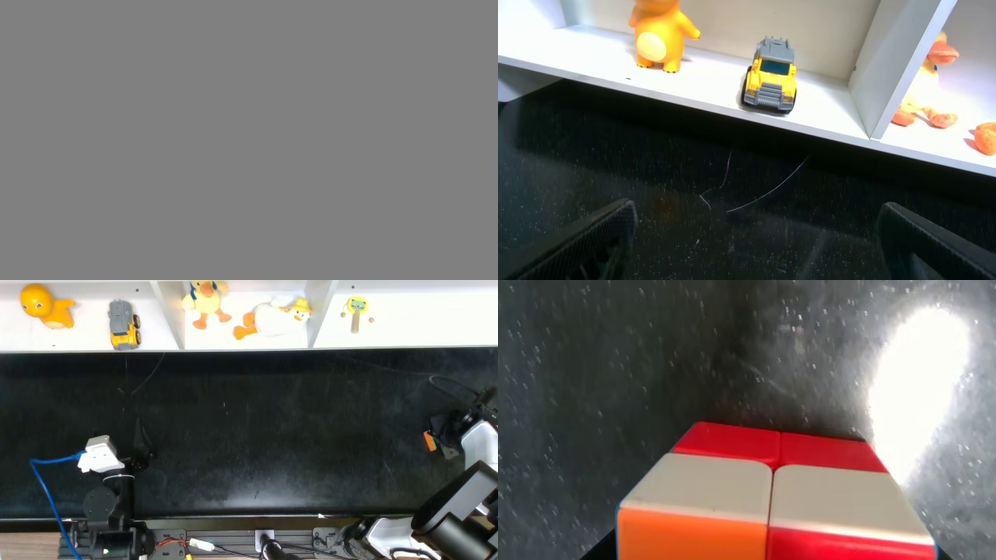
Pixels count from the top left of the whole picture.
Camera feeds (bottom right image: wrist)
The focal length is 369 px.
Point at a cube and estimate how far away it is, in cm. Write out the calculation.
Location: (772, 521)
Endpoints: (618, 509), (913, 509)
Apparent size = 913 - 618 = 295 px
Physical size ≈ 5.4 cm
Depth = focal length * physical size / apparent size = 369 * 5.4 / 295 = 6.8 cm
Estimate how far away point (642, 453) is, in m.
0.116
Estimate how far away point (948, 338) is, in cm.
9.7
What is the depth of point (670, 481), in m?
0.073
